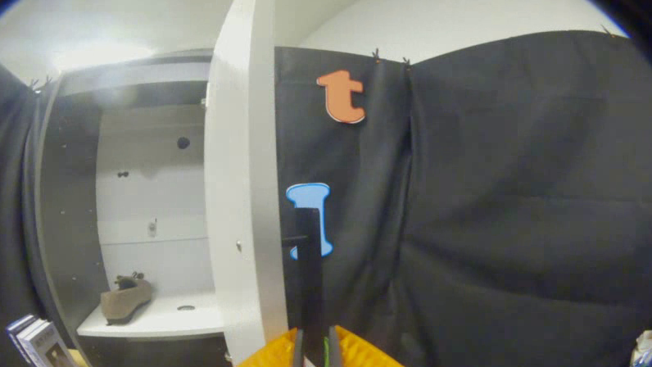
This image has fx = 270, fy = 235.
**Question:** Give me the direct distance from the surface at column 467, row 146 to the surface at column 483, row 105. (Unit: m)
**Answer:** They're about 0.194 m apart.

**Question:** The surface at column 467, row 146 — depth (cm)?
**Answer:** The surface at column 467, row 146 sits about 87.8 cm away.

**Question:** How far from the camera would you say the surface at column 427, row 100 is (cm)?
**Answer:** 105.4 cm from the camera.

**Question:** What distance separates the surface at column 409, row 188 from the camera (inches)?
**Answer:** I'd say 43.5 in.

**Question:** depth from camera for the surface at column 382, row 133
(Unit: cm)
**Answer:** The camera is 110.6 cm from the surface at column 382, row 133.

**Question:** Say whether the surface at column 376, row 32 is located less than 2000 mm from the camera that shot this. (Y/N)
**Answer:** Y

